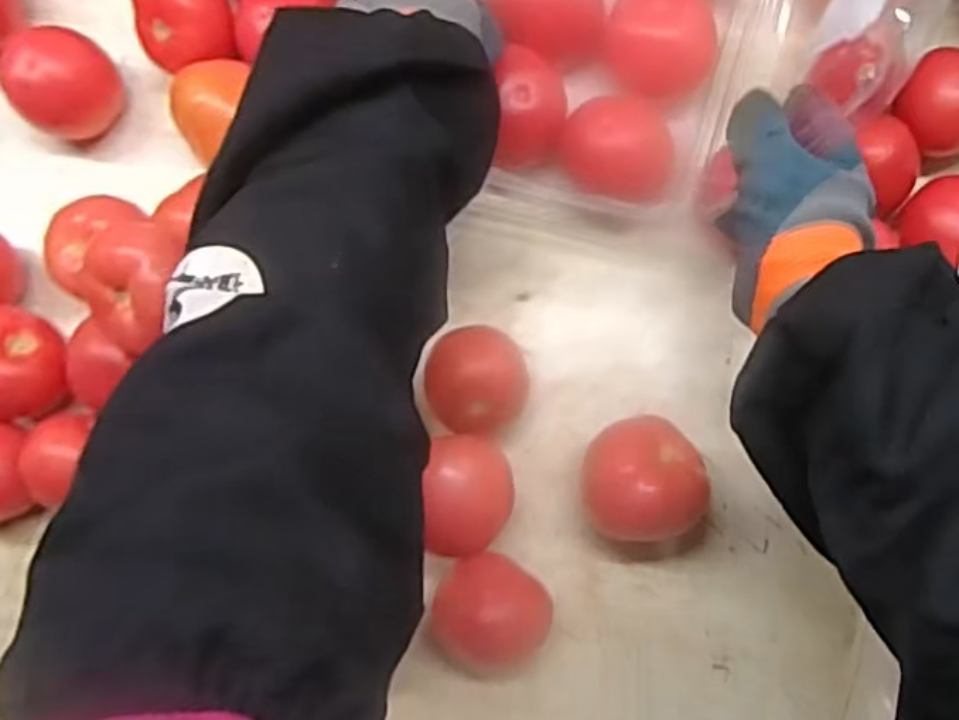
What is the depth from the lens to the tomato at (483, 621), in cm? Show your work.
Edges: (427, 616), (553, 616)
Actual span across the view ≈ 7.5 cm
Span in pixels = 553 - 427 = 126 px
Focal length ≈ 850 px
Distance from the camera = focal length · actual span / span in pixels = 850 · 7.5 / 126 = 50.6 cm
